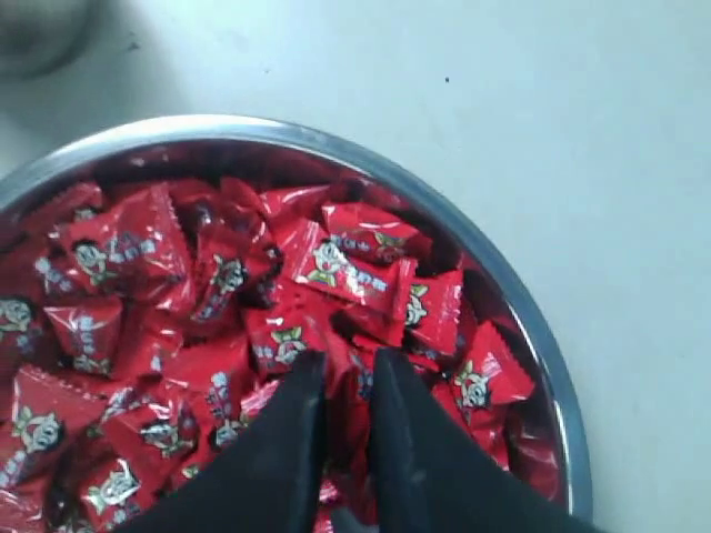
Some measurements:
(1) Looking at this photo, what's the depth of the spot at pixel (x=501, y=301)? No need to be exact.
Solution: Roughly 18 cm.
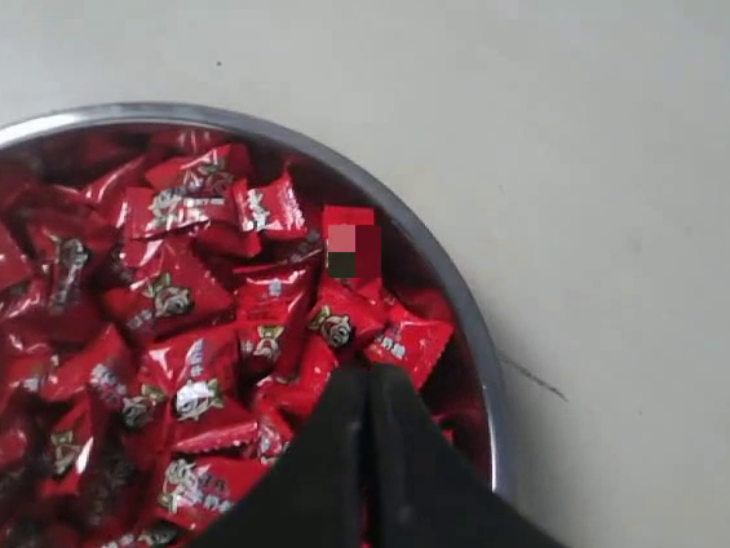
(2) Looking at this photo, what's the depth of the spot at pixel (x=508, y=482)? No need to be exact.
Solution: Roughly 20 cm.
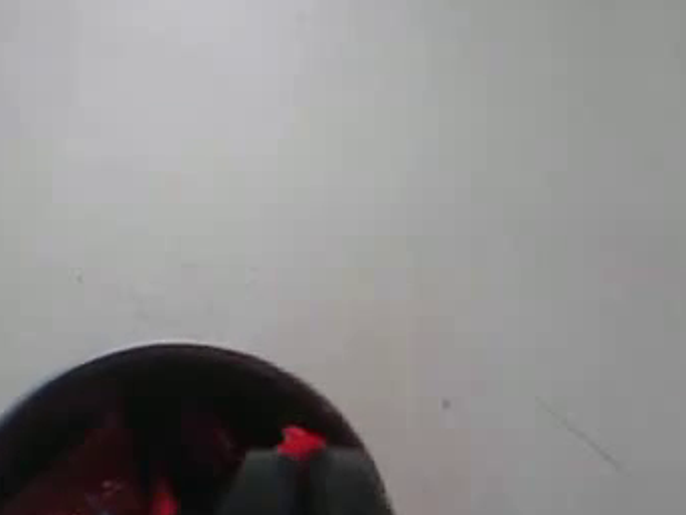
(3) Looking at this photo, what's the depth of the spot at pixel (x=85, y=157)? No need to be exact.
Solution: Roughly 24 cm.
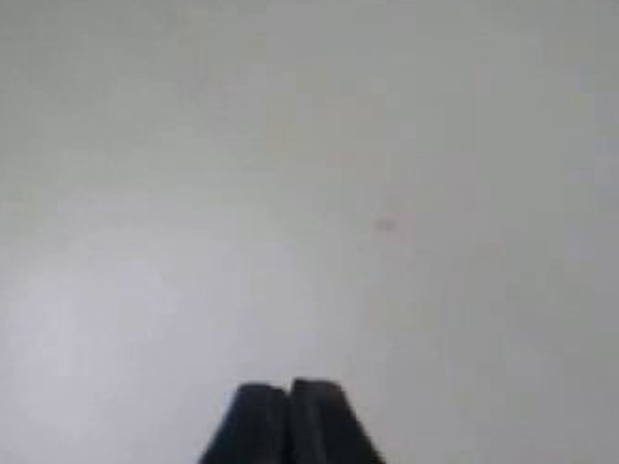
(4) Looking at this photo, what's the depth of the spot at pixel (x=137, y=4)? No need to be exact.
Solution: Roughly 59 cm.
